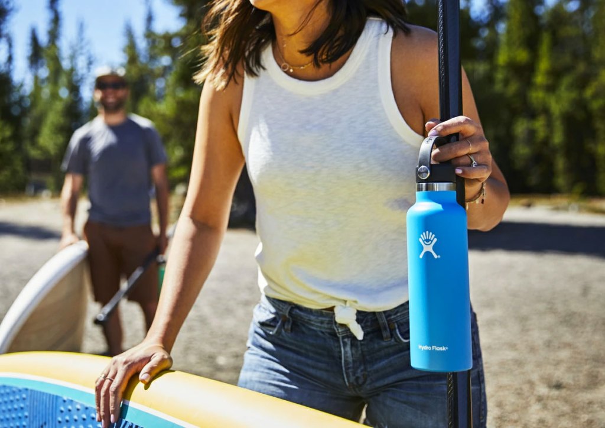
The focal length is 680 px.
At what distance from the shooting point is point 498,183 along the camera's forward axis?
1.33 metres

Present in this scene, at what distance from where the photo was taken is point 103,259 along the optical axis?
184 inches

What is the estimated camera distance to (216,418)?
1.19 meters

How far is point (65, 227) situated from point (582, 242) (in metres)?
10.6

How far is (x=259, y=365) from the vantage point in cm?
166

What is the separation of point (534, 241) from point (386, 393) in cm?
1231

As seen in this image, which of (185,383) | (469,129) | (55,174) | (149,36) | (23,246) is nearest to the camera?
(469,129)

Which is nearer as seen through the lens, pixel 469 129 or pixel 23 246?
pixel 469 129

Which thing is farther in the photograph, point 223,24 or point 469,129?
point 223,24

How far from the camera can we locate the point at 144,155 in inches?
196

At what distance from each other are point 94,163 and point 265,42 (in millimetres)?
3521

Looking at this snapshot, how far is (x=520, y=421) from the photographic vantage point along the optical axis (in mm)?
3971

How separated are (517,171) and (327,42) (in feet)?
90.0

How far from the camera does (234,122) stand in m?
1.70

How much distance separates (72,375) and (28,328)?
4.85 ft

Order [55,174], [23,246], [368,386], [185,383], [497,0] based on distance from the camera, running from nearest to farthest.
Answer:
[185,383] → [368,386] → [23,246] → [55,174] → [497,0]

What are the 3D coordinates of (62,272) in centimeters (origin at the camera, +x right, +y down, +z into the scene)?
(-125, 30, 353)

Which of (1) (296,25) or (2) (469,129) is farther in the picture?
(1) (296,25)

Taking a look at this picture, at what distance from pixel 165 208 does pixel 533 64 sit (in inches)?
1082

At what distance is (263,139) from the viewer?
160 centimetres

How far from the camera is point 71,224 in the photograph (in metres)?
4.91

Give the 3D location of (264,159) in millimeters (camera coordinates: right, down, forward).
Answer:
(-90, -128, 1596)

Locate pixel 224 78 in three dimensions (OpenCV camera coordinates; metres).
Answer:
(-0.20, -0.34, 1.70)
